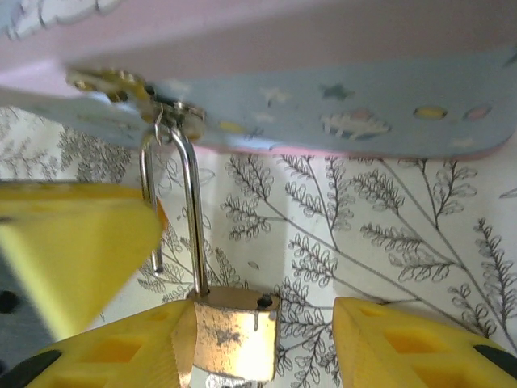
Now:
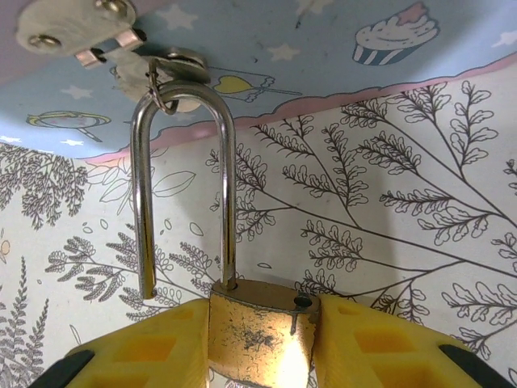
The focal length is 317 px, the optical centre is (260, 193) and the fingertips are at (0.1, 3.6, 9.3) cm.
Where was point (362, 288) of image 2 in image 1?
[328, 302]
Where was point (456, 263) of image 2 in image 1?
[413, 301]
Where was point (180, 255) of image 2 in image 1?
[189, 240]
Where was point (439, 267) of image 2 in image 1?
[397, 301]
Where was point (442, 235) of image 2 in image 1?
[406, 273]
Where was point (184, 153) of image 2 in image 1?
[208, 153]
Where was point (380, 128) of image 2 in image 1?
[375, 165]
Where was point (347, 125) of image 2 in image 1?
[347, 158]
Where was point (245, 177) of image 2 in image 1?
[253, 185]
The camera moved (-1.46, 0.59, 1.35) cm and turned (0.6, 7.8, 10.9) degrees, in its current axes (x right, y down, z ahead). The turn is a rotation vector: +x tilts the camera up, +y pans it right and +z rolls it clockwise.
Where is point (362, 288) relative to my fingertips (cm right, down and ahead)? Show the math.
Same point in image 1: (328, 302)
Lens distortion: small
Without the rotation = (328, 302) rotated by (-0.6, -7.8, -10.9) degrees = (303, 293)
Disparity in x = 303 − 362 = -59 px
Pixels from centre = 303 − 260 = 43 px
Depth = (focal length × move right − pixels from centre × move ahead) / disparity = (317 × (-1.46) − 43 × 1.35) / (-59) = (-462.82 − 58.05) / (-59) = -520.87 / (-59) = 8.8 cm
Right of the camera = (x − centre x) × depth / focal length = (362 − 260) × 8.8 / 317 = 2.8 cm
Down from the camera = (y − centre y) × depth / focal length = (288 − 193) × 8.8 / 317 = 2.6 cm
Offset = (right, down, depth) − fingertips = (2.8, 2.6, 8.8) − (0.1, 3.6, 9.3) = (2.7, -1.0, -0.5) cm
Would the fingertips close on that exact spot? maybe
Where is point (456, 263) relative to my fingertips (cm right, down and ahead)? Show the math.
Same point in image 1: (413, 301)
Lens distortion: small
Without the rotation = (413, 301) rotated by (-0.6, -7.8, -10.9) degrees = (380, 273)
Disparity in x = 380 − 456 = -76 px
Pixels from centre = 380 − 260 = 120 px
Depth = (focal length × move right − pixels from centre × move ahead) / disparity = (317 × (-1.46) − 120 × 1.35) / (-76) = (-462.82 − 162) / (-76) = -624.82 / (-76) = 8.2 cm
Right of the camera = (x − centre x) × depth / focal length = (456 − 260) × 8.2 / 317 = 5.1 cm
Down from the camera = (y − centre y) × depth / focal length = (263 − 193) × 8.2 / 317 = 1.8 cm
Offset = (right, down, depth) − fingertips = (5.1, 1.8, 8.2) − (0.1, 3.6, 9.3) = (5.0, -1.8, -1.1) cm
Would the fingertips close on that exact spot? no
